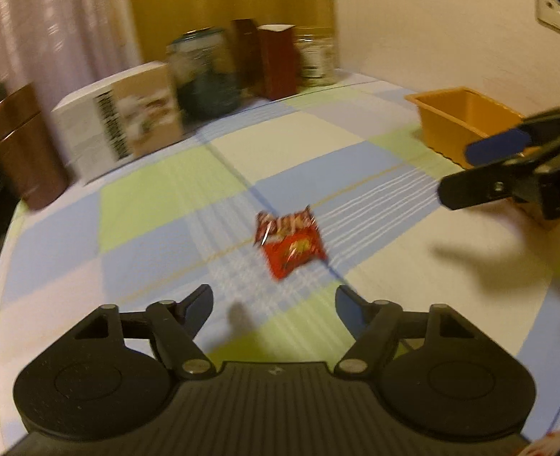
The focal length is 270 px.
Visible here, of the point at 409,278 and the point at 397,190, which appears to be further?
the point at 397,190

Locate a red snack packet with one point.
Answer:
(290, 244)

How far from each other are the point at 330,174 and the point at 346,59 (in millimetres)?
540

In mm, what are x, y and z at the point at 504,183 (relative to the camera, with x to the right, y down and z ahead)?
(106, -20, 93)

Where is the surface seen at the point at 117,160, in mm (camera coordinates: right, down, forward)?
(-251, -104, 352)

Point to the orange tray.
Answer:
(457, 111)

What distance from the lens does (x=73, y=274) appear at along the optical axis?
0.215m

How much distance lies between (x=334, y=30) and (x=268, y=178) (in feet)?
1.934

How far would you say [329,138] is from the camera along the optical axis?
1.159ft

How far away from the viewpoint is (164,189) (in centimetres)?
30.5

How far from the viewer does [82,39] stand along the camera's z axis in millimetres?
335

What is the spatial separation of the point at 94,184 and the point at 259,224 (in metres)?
0.289

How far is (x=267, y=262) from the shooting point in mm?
205

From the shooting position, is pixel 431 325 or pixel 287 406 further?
pixel 431 325

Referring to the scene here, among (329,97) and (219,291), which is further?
(329,97)

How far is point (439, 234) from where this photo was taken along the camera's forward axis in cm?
21.4

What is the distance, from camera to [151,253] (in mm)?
230

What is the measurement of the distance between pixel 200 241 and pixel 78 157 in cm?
26.7

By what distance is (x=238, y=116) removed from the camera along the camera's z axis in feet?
1.457
